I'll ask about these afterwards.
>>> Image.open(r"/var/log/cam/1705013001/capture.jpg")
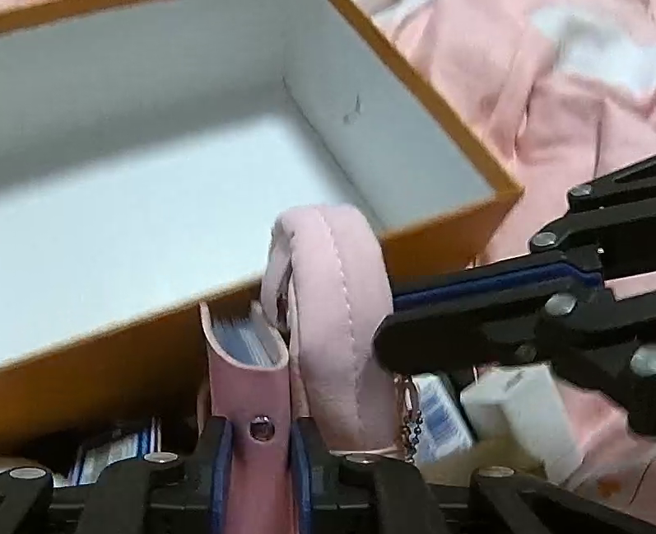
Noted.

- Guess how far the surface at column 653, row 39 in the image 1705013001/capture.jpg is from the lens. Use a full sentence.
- Judging by eye, the surface at column 653, row 39 in the image 1705013001/capture.jpg is 482 millimetres from the camera.
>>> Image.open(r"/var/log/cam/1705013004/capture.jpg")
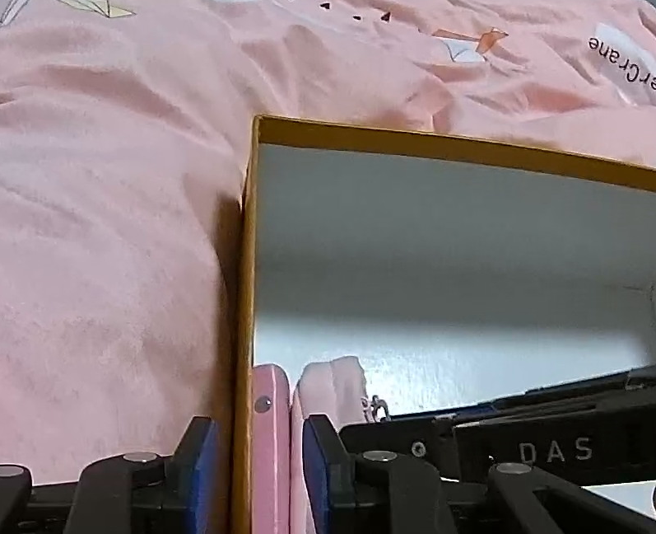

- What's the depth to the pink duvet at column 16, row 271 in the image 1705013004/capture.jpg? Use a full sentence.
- The camera sees the pink duvet at column 16, row 271 in the image 1705013004/capture.jpg at a depth of 203 millimetres.
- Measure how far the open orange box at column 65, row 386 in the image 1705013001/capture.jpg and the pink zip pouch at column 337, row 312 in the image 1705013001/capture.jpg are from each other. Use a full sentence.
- distance from the open orange box at column 65, row 386 in the image 1705013001/capture.jpg to the pink zip pouch at column 337, row 312 in the image 1705013001/capture.jpg is roughly 121 millimetres
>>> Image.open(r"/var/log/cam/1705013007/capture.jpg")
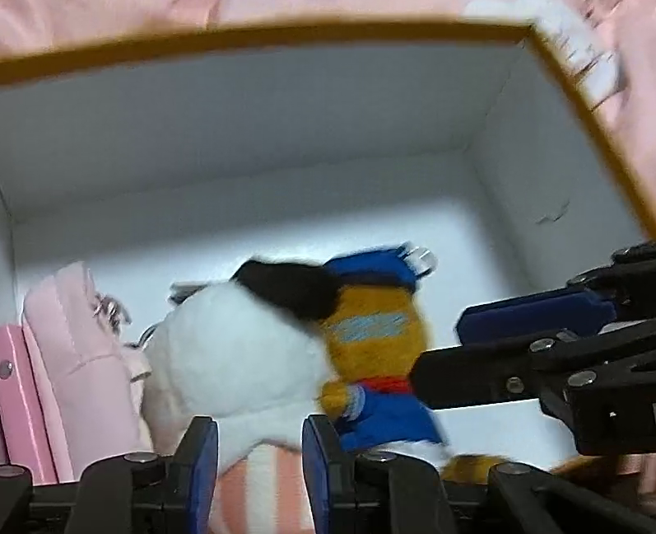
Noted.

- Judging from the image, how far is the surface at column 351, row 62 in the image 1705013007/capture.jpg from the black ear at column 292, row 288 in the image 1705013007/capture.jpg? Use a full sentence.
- The distance separating the surface at column 351, row 62 in the image 1705013007/capture.jpg and the black ear at column 292, row 288 in the image 1705013007/capture.jpg is roughly 138 millimetres.
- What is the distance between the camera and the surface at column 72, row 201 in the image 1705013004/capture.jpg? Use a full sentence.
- Judging by eye, the surface at column 72, row 201 in the image 1705013004/capture.jpg is 240 millimetres from the camera.
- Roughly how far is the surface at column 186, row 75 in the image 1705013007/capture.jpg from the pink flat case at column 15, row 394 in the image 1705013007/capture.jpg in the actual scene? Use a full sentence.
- The pink flat case at column 15, row 394 in the image 1705013007/capture.jpg lies at a distance from the surface at column 186, row 75 in the image 1705013007/capture.jpg of about 165 millimetres.
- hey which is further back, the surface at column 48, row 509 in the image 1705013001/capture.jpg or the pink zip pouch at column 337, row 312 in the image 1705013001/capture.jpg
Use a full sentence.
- Between the surface at column 48, row 509 in the image 1705013001/capture.jpg and the pink zip pouch at column 337, row 312 in the image 1705013001/capture.jpg, the greater distance from the camera belongs to the pink zip pouch at column 337, row 312 in the image 1705013001/capture.jpg.
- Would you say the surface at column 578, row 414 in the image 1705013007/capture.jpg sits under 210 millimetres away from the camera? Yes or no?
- yes
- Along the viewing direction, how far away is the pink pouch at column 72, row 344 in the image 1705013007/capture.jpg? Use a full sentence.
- The distance from the camera to the pink pouch at column 72, row 344 in the image 1705013007/capture.jpg is 206 millimetres.
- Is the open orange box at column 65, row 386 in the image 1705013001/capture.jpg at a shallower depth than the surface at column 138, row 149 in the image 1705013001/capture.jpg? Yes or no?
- yes
